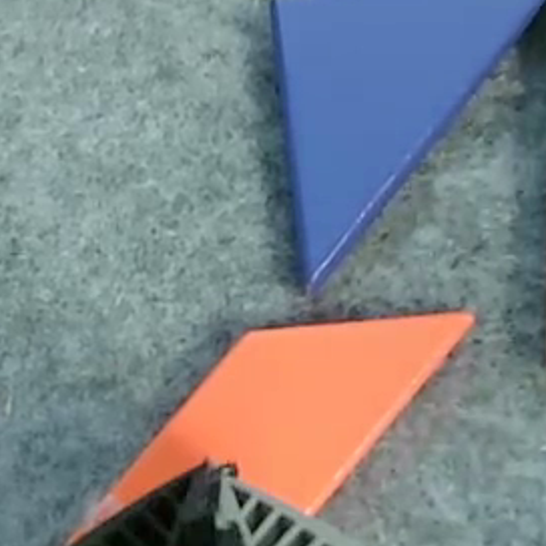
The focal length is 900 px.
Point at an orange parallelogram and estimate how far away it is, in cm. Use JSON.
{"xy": [298, 408], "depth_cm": 13.1}
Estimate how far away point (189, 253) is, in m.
0.147
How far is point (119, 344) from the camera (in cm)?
14.5
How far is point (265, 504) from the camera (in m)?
0.115
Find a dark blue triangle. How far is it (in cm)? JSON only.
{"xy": [378, 79], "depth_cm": 13.9}
